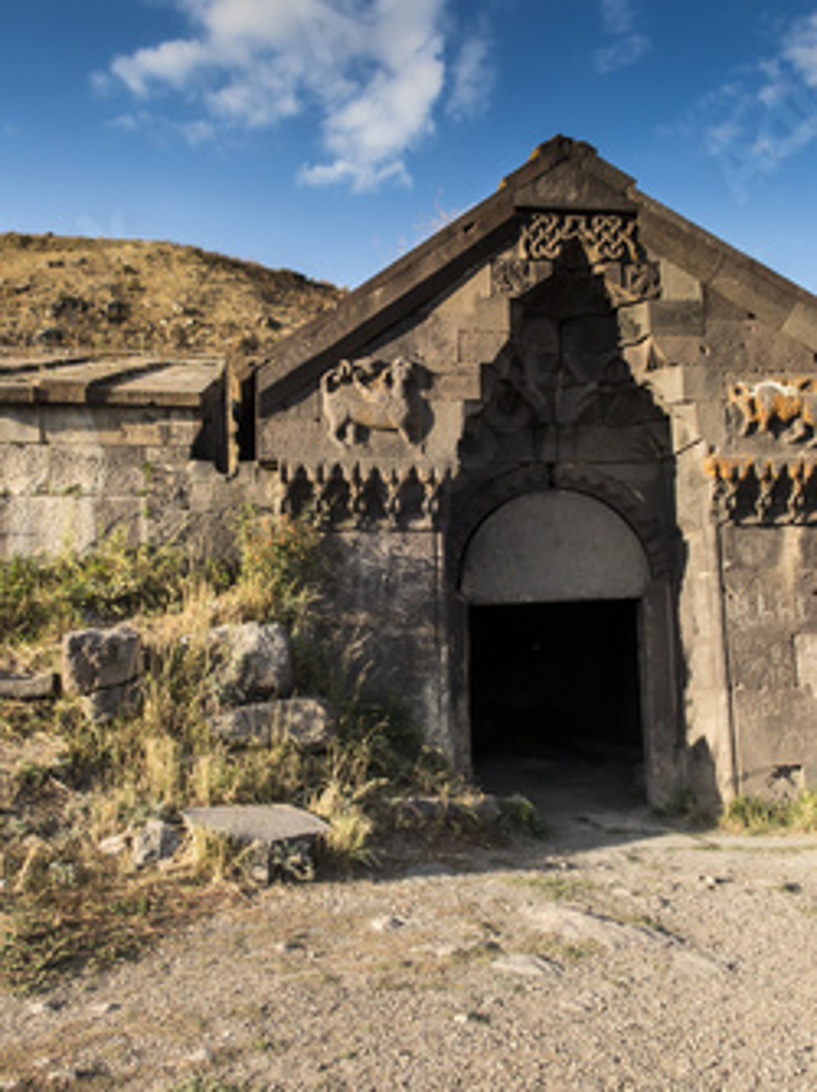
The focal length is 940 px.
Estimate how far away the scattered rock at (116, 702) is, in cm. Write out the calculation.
Edges: (83, 709), (143, 689)
Actual span ≈ 38.7 cm
Apparent span = √((143 − 83)² + (709 − 689)²) = 63 px
Depth = focal length × actual span / apparent span = 940 × 38.7 / 63 = 577.4 cm
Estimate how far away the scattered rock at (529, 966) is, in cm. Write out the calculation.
Edges: (493, 960), (558, 971)
Actual span ≈ 26.2 cm
Apparent span = √((558 − 493)² + (971 − 960)²) = 66 px
Depth = focal length × actual span / apparent span = 940 × 26.2 / 66 = 373.2 cm
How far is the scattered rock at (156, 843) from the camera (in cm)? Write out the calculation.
Edges: (132, 843), (181, 843)
Actual span ≈ 24.6 cm
Apparent span = 181 − 132 = 49 px
Depth = focal length × actual span / apparent span = 940 × 24.6 / 49 = 471.9 cm
